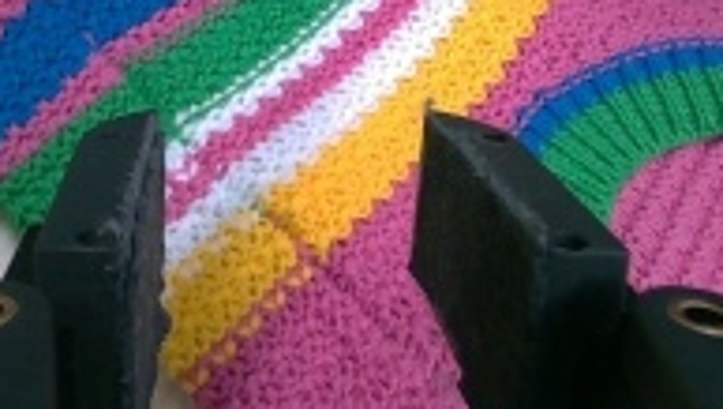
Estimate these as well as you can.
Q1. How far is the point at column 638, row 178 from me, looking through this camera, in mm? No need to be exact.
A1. 177

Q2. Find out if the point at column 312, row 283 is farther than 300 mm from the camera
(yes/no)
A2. no

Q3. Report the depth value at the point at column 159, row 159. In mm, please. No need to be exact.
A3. 104

